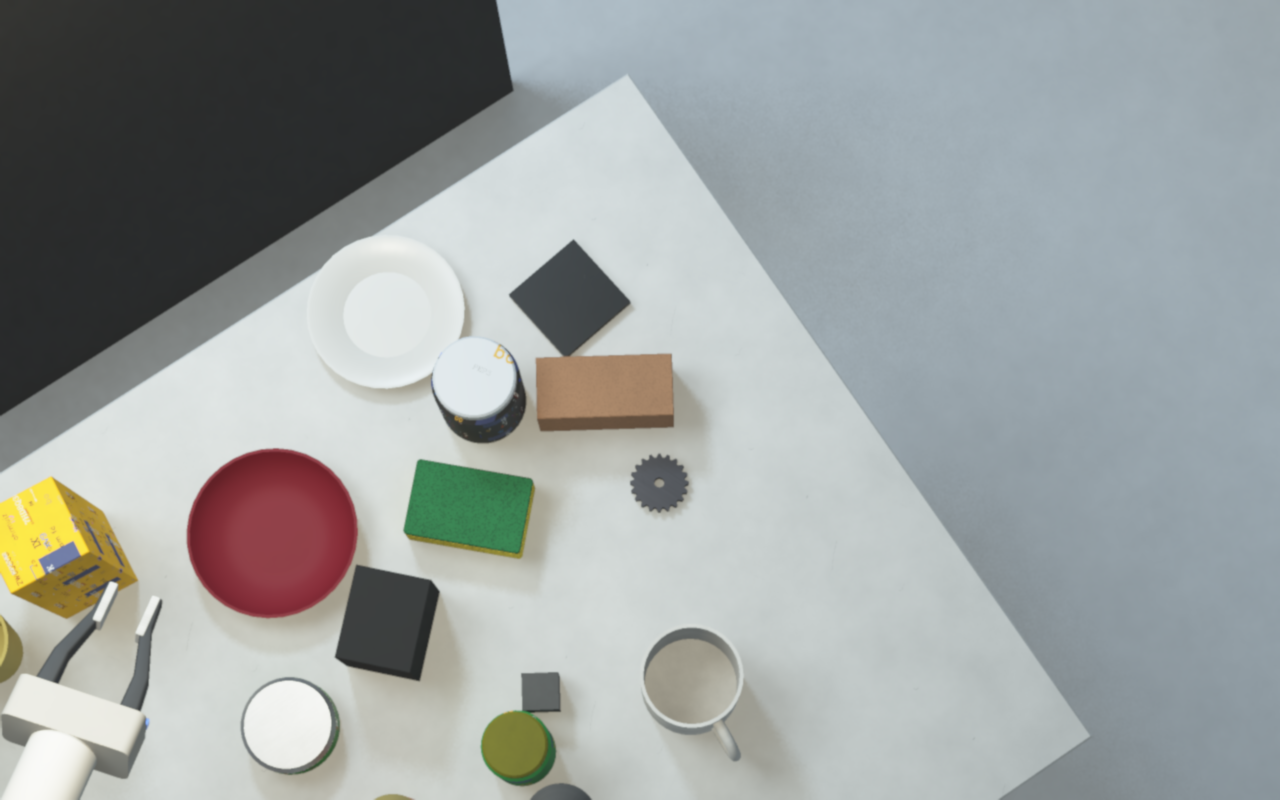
The z-distance from the camera to the jar at pixel [479, 389] is 2.08 metres.
Of pixel [886, 416] and the plate at pixel [384, 311], the camera is closer to the plate at pixel [384, 311].
The sponge at pixel [469, 508] lies at roughly 2.14 metres from the camera.
Seen from the camera, the can at pixel [290, 726] lies at a depth of 2.11 metres.
Pixel [154, 651] is at a depth of 2.15 metres.
Relative to the camera, pixel [255, 483] sits at a depth of 2.18 metres.
The distance of the can at pixel [290, 726] from the jar at pixel [479, 389] is about 0.34 metres.
The camera sees pixel [339, 295] at a depth of 2.21 metres.
